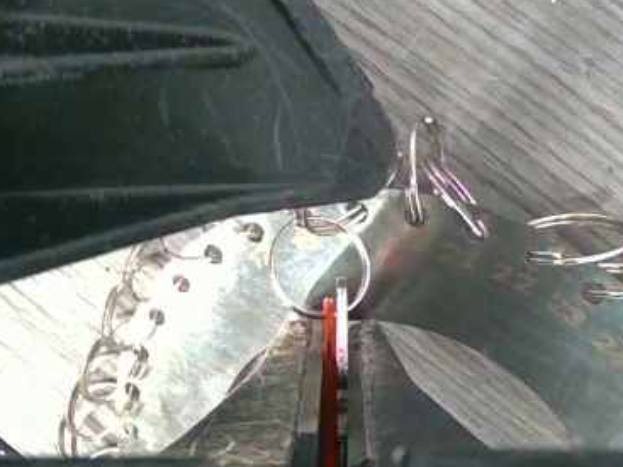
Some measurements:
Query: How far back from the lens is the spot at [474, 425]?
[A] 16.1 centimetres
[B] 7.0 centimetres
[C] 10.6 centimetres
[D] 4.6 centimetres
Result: A
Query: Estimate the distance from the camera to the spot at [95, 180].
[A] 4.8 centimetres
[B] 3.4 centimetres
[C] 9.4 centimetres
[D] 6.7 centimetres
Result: C
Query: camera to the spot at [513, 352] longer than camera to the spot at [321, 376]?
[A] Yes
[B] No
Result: A
